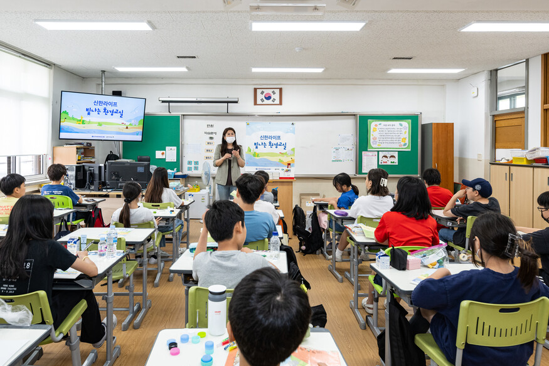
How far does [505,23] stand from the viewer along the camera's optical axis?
429 cm

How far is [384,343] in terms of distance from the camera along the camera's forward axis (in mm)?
2326

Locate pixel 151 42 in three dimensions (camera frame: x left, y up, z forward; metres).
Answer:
(1.68, 1.92, 5.10)

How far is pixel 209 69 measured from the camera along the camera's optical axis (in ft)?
22.1

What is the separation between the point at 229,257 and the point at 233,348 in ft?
1.92

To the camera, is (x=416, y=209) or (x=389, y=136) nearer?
(x=416, y=209)

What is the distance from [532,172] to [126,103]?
21.7 feet

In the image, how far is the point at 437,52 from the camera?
561 centimetres

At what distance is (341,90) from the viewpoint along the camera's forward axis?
7.65m

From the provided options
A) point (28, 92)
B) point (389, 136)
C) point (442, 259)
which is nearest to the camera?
point (442, 259)

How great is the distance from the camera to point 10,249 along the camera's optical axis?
6.35 ft

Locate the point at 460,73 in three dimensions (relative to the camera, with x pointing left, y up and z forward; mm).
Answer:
(-3454, 2042, 6985)

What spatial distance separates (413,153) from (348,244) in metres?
3.56

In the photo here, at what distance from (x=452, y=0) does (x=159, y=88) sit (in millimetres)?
5728

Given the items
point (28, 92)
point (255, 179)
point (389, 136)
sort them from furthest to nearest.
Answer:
point (389, 136) > point (28, 92) > point (255, 179)

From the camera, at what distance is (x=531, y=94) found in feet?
19.3

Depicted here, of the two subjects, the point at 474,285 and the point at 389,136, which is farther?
the point at 389,136

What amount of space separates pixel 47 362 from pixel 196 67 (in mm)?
5271

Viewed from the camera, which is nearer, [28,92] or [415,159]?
[28,92]

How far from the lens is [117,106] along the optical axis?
686 cm

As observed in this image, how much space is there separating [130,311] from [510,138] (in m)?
6.43

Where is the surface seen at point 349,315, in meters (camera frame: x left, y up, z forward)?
(-0.66, -1.18, 3.32)

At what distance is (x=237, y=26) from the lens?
444cm
